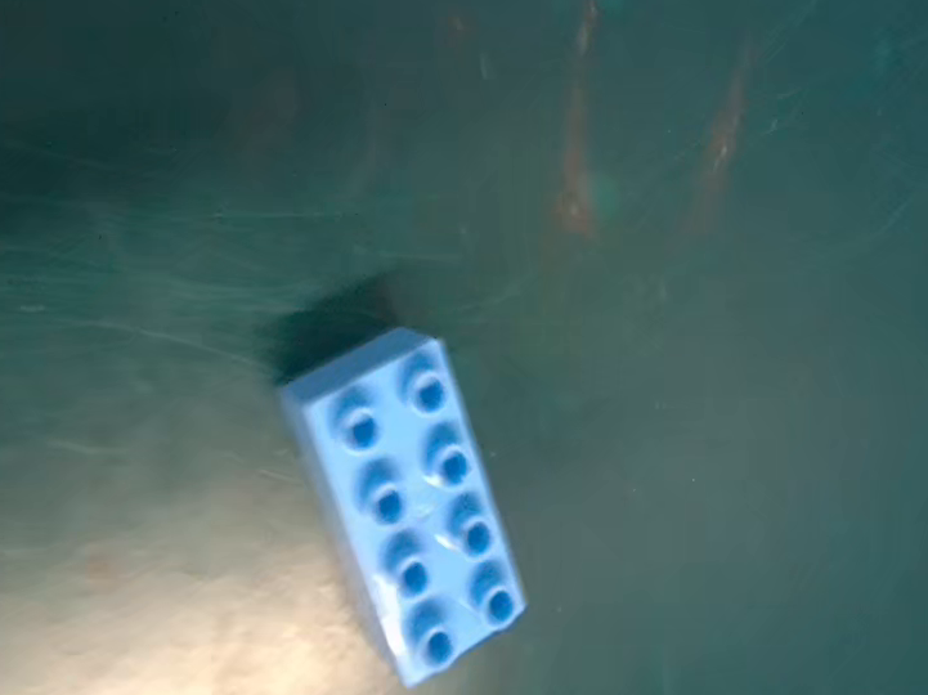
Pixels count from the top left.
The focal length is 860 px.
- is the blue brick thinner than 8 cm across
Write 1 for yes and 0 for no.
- 1
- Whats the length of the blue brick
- 6.7 cm
